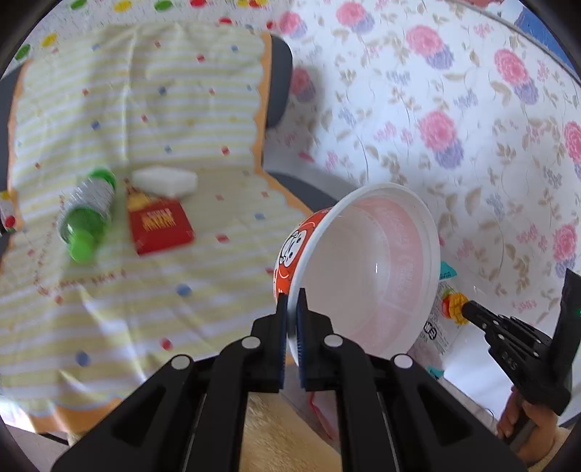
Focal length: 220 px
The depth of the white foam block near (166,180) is 30.3 centimetres.
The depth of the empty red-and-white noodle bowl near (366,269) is 18.8 centimetres.
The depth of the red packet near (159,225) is 24.6 centimetres.
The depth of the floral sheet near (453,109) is 37.1 centimetres.
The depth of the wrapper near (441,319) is 22.4 centimetres.
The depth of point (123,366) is 13.5 centimetres.
